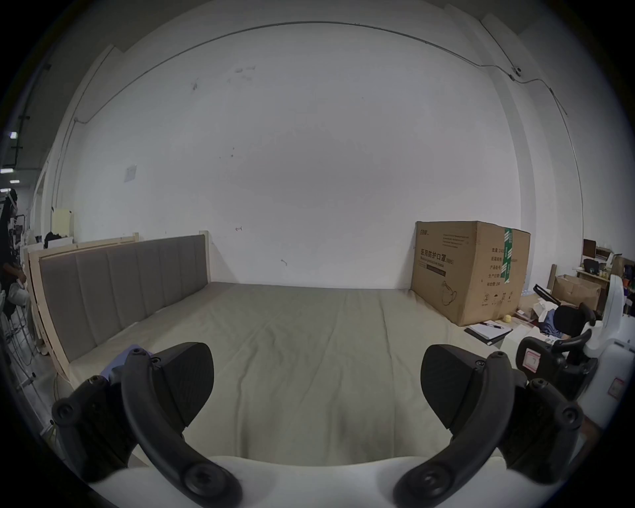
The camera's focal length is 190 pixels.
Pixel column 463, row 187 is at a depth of 119 cm.
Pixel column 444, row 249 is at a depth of 89 cm.
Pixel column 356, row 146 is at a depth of 116 cm.
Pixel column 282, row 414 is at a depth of 32 cm.
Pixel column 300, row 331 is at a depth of 70 cm.
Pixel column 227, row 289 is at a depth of 114 cm.
